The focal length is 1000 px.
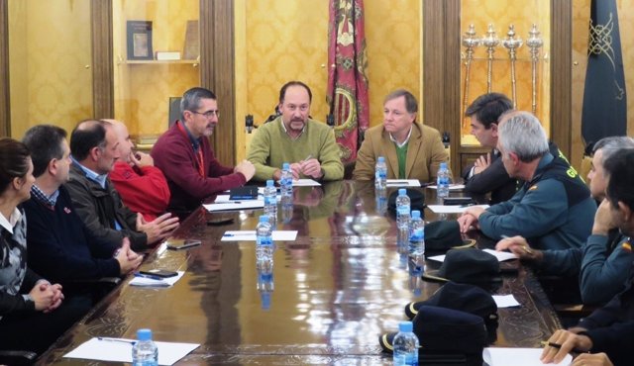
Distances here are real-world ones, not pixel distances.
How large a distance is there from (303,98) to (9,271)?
11.3 ft

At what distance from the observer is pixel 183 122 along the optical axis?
6.00m

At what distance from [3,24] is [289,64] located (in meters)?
2.30

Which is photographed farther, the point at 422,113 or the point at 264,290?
the point at 422,113

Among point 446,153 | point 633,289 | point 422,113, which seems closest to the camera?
point 633,289

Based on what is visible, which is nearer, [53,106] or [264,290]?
[264,290]

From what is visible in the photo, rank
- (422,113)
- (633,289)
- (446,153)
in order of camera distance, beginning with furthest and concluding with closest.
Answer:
1. (422,113)
2. (446,153)
3. (633,289)

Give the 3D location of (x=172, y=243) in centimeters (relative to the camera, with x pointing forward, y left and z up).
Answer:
(385, 55, -23)

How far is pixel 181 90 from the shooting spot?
7.94 meters

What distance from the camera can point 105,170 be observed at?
456cm

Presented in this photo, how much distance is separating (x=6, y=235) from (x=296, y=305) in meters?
1.09

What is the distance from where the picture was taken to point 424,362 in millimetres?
2207

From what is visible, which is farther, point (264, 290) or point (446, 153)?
point (446, 153)

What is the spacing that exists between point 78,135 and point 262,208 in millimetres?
983

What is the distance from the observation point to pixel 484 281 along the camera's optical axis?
3092mm

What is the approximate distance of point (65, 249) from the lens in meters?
3.84

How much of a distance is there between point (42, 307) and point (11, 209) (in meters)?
0.34

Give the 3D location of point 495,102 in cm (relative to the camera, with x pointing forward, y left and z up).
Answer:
(541, -96, 44)

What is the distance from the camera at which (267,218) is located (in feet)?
12.6

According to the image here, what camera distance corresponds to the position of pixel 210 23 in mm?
7781

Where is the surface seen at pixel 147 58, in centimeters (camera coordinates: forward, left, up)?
(795, 135, 99)

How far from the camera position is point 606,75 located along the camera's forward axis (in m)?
7.62

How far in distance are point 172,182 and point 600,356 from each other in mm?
3815
